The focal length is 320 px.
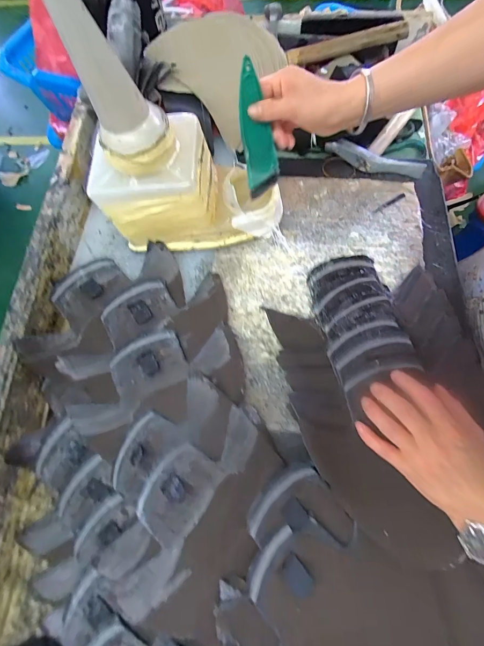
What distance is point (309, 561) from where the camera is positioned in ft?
1.02

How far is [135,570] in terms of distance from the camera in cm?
33.5

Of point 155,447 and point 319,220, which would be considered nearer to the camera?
point 155,447

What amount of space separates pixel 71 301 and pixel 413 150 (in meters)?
0.55

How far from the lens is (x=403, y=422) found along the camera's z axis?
29.7 centimetres

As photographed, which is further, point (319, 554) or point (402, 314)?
point (402, 314)

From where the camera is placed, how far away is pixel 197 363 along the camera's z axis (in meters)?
0.38

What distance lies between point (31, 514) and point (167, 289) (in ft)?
0.99

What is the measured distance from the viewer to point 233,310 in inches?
15.66

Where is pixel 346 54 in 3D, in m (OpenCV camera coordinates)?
(0.171, -0.440, 0.478)

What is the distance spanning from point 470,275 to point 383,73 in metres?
0.29

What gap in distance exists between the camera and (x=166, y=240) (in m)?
0.41

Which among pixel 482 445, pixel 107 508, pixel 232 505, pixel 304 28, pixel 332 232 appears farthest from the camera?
pixel 304 28

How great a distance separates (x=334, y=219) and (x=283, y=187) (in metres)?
0.09

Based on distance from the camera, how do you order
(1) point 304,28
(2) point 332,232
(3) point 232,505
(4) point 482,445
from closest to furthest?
1. (4) point 482,445
2. (3) point 232,505
3. (2) point 332,232
4. (1) point 304,28

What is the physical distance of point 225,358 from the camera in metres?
0.37

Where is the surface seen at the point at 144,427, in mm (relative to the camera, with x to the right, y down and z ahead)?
(-109, 115, 371)

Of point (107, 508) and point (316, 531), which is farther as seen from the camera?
point (107, 508)

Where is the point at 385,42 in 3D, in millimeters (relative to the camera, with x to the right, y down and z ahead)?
(234, -460, 474)

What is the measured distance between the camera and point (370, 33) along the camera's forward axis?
0.47m

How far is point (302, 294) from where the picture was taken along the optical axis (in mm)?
391

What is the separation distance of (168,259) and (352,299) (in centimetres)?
24.1

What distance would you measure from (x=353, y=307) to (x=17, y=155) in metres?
1.90
